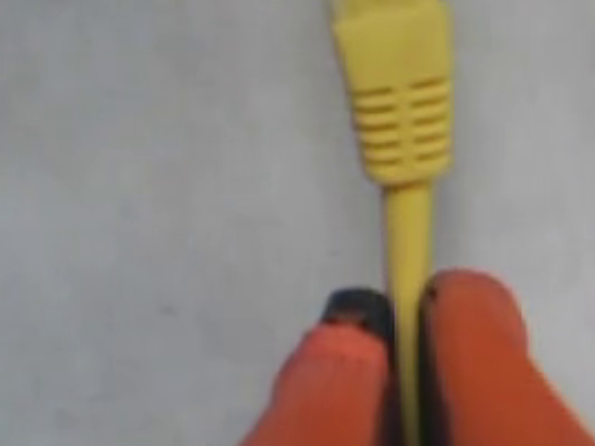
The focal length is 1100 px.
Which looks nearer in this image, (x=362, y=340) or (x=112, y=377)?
(x=362, y=340)

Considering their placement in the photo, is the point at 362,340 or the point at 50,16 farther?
the point at 50,16

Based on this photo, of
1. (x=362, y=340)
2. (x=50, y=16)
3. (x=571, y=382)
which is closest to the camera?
(x=362, y=340)

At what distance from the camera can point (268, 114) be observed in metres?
0.142

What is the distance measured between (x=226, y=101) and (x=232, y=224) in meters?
0.016

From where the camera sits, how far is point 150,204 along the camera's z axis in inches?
5.67

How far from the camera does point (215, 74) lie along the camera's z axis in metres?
0.139

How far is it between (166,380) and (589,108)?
0.067 m

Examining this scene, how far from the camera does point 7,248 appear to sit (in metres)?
0.144

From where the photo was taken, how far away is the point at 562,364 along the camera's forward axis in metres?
0.157

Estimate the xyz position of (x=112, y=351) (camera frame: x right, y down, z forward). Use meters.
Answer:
(-0.024, 0.016, 0.150)

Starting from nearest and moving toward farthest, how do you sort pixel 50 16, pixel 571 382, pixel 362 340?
pixel 362 340 < pixel 50 16 < pixel 571 382

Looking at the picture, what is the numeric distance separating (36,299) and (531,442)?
3.15 inches

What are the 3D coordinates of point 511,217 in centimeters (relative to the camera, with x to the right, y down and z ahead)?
(2.9, -0.1, 14.9)

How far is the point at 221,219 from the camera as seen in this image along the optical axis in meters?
0.146

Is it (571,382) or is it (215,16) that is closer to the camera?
(215,16)

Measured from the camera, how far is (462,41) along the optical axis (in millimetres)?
141

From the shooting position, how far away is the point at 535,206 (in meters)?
0.149

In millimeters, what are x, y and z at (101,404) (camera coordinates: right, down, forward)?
(-25, 23, 152)

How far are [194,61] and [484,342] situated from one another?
57mm

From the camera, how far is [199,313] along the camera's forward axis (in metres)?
0.149

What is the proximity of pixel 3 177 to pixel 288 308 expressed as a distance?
4.0 cm

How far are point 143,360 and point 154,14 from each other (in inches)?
1.81
